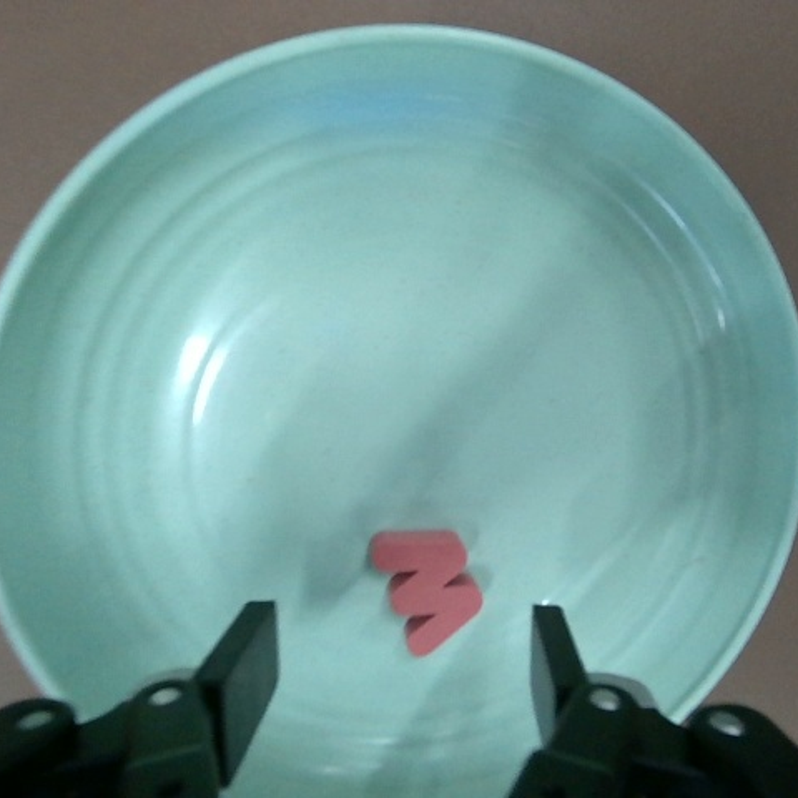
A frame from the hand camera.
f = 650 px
1. Would you need to slide right to line up with the green plate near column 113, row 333?
no
2. To center the gripper's aim on the green plate, which vertical direction in the camera picture? Answer in a sentence.
Move up in the image.
